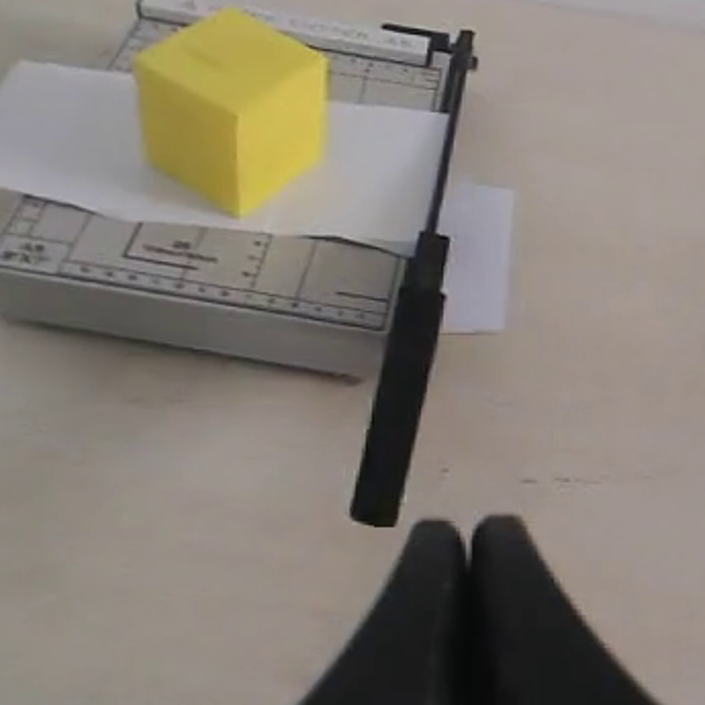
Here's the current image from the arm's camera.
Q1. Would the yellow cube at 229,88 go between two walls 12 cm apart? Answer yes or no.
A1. Yes

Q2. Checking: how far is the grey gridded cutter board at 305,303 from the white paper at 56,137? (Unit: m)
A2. 0.155 m

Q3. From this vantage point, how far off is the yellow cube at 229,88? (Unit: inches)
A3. 16.9 in

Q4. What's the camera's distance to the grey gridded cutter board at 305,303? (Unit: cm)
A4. 43.4 cm

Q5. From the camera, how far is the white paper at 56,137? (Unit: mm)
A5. 480 mm

